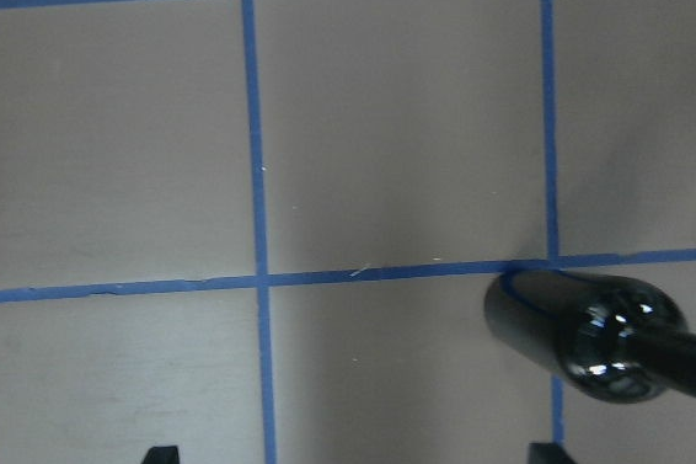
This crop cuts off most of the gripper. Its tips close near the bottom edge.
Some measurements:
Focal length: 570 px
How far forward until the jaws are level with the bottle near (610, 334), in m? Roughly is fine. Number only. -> 0.14
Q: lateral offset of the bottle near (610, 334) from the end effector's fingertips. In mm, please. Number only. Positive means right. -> 151
